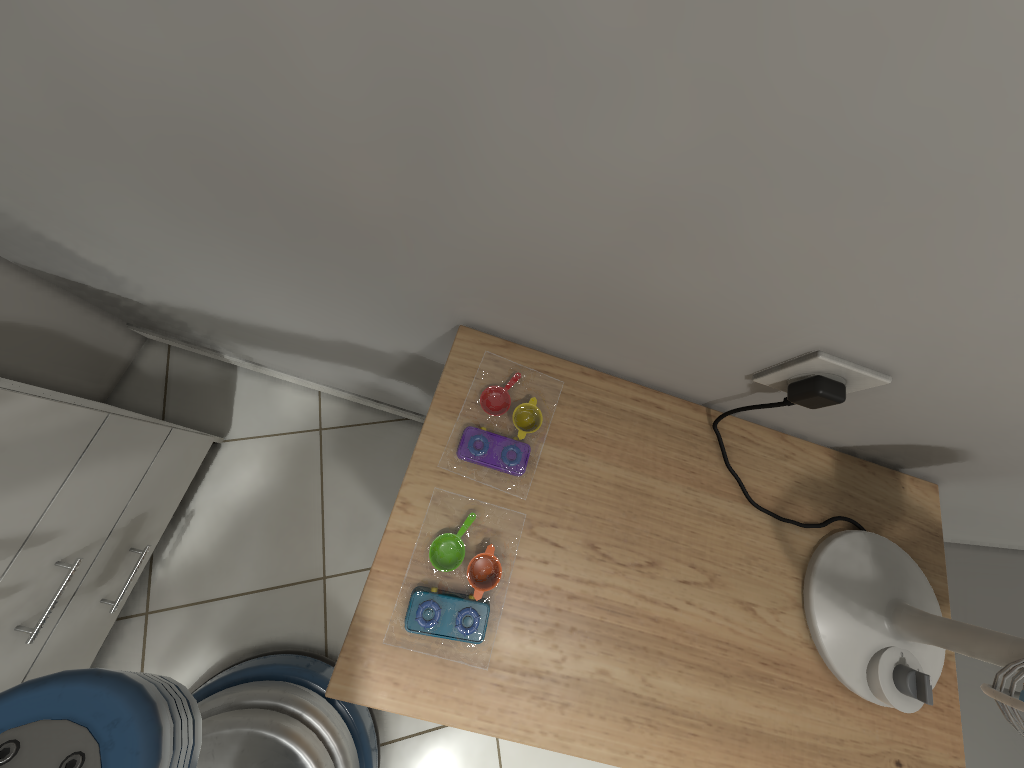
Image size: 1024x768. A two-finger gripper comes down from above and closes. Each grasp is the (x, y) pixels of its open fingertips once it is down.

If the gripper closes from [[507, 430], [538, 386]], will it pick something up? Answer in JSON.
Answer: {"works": true}

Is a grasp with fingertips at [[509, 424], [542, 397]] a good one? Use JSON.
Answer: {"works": true}

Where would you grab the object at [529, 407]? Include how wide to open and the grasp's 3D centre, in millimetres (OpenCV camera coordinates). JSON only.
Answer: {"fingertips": [[513, 402], [545, 427]], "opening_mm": 55, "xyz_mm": [23, 42, 492]}

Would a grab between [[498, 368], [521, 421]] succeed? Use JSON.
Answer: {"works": false, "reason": "blocked"}

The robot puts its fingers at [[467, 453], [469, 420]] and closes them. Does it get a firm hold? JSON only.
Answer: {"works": false, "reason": "too_narrow"}

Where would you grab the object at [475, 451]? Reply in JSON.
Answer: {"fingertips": [[487, 480], [504, 426]]}

